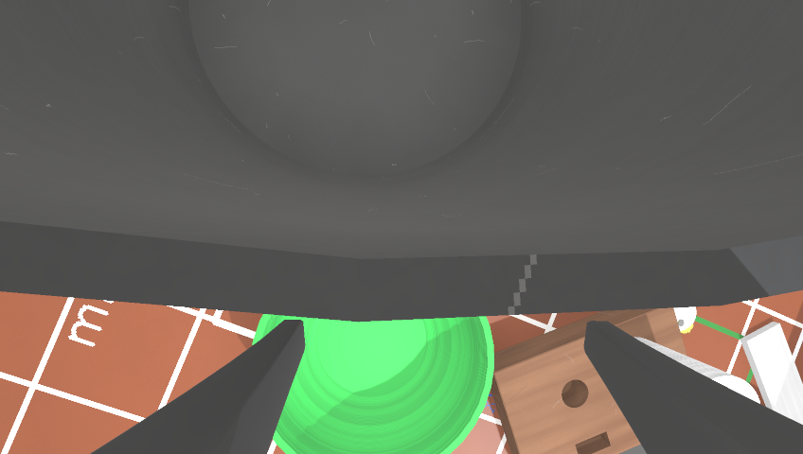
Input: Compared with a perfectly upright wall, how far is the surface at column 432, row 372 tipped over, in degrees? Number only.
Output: 51
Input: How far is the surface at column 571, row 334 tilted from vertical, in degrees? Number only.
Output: 0
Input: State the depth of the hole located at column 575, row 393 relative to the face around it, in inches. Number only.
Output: 0.6
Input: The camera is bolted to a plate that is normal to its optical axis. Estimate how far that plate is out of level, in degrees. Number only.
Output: 7
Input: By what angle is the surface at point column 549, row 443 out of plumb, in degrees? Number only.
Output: 90
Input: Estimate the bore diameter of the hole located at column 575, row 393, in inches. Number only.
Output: 0.5
